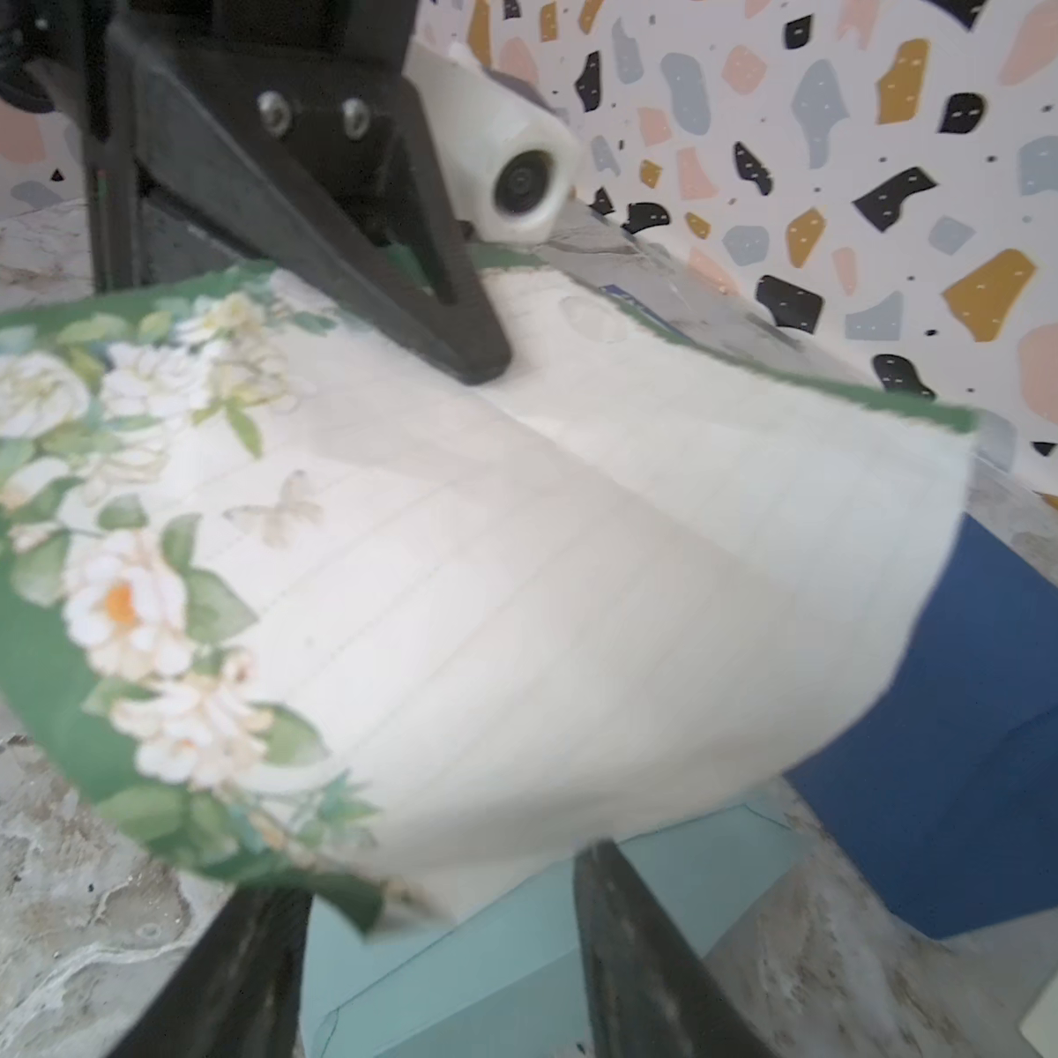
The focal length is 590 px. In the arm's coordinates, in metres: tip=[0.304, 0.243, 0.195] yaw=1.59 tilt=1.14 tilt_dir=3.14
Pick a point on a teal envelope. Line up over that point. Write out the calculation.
Teal envelope: pixel (472, 989)
Where the gripper would land: (425, 965)
Gap right in the image: about 0.018 m
Gap up in the image: about -0.007 m
Image right, in the arm's axes = (cos(yaw), sin(yaw)) = (cos(1.59), sin(1.59)) = (-0.019, 1.000)
Image up, in the arm's axes = (-sin(yaw), cos(yaw)) = (-1.000, -0.019)
Move = gap right * image right + gap up * image up = 0.018 * (-0.019, 1.000) + (-0.007) * (-1.000, -0.019) = (0.007, 0.018) m
New position = tip + move = (0.304, 0.243) + (0.007, 0.018) = (0.311, 0.261) m
Length of the move = sqrt(0.007^2 + 0.018^2) = 0.019 m
Lined up already (within 0.02 m)? 0.019 < 0.02, so yes
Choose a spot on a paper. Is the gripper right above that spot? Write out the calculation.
Paper: pixel (390, 629)
Where the gripper would land: (425, 965)
Gap right in the image: about -0.010 m
Gap up in the image: about 0.018 m
Image right, in the arm's axes = (cos(yaw), sin(yaw)) = (cos(1.59), sin(1.59)) = (-0.019, 1.000)
Image up, in the arm's axes = (-sin(yaw), cos(yaw)) = (-1.000, -0.019)
Move = gap right * image right + gap up * image up = -0.010 * (-0.019, 1.000) + 0.018 * (-1.000, -0.019) = (-0.018, -0.010) m
New position = tip + move = (0.304, 0.243) + (-0.018, -0.010) = (0.286, 0.233) m
Length of the move = sqrt((-0.018)^2 + (-0.010)^2) = 0.021 m
Lined up (within 0.02 m)? 0.021 >= 0.02, so no
